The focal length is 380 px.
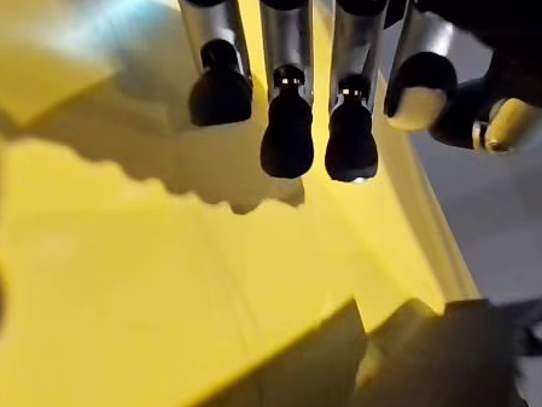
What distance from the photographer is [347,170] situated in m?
0.114

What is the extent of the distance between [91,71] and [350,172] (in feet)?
0.308

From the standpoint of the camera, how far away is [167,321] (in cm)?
12.4

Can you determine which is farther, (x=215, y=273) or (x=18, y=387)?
(x=215, y=273)

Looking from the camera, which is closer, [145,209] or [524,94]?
[524,94]

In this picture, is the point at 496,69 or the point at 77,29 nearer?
the point at 496,69

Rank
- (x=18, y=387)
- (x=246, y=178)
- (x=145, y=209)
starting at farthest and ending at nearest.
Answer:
(x=246, y=178), (x=145, y=209), (x=18, y=387)

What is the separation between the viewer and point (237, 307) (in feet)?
0.478

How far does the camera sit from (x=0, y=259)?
0.098 metres

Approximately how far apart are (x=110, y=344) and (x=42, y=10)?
0.347 ft

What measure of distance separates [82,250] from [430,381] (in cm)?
11.5

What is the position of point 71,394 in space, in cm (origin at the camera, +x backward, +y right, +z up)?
(-9.9, -4.7, -4.6)

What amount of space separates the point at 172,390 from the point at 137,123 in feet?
0.296

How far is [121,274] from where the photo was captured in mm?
119

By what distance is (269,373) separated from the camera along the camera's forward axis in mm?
143

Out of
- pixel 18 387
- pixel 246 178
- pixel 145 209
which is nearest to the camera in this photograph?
pixel 18 387

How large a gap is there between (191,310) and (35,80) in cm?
8.3

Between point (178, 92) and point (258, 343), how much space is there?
0.109m

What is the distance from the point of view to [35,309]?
100 mm

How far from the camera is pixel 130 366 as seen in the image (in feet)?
0.358

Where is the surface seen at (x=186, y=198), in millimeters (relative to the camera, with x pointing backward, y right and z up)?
(-149, -31, 2)

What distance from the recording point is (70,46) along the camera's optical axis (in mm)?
135

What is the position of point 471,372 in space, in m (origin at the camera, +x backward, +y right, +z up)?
(-0.116, 0.065, -0.055)
